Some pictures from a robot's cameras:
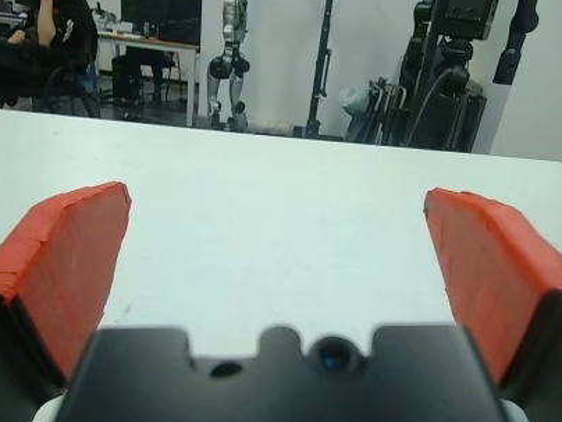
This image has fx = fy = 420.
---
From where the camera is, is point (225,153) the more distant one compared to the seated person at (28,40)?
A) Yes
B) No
B)
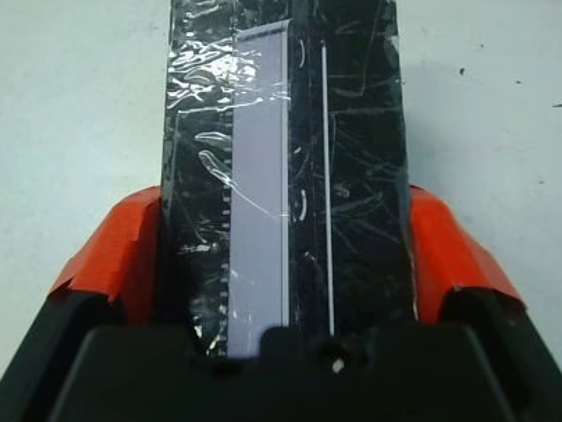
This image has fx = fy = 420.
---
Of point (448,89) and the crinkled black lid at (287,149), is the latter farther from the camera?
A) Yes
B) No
B)
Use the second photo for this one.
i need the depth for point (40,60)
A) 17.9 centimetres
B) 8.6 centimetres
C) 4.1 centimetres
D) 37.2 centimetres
A)
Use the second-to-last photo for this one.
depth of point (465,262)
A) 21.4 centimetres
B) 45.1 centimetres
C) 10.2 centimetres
C)
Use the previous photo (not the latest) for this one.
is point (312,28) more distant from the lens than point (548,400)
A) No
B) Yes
B)
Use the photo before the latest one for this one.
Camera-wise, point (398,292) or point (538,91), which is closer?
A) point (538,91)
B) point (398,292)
B)
